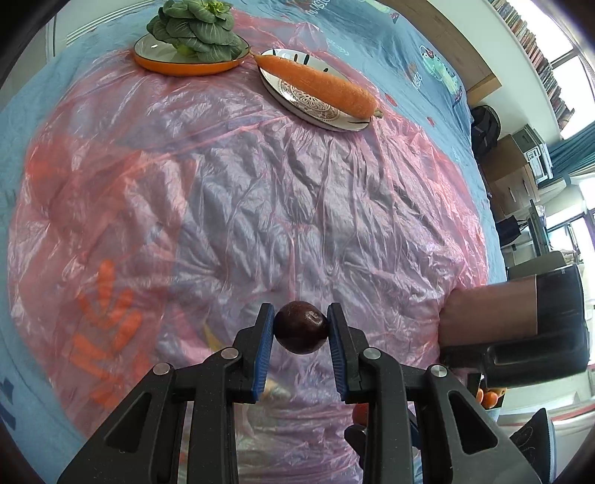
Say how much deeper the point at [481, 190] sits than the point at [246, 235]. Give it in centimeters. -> About 52.0 centimetres.
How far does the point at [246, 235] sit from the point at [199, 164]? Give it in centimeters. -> About 7.1 centimetres.
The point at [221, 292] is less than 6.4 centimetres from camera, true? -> No.
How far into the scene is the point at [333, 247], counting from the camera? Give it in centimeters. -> About 20.7 centimetres.
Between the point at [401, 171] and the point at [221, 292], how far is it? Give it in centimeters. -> About 29.5 centimetres.
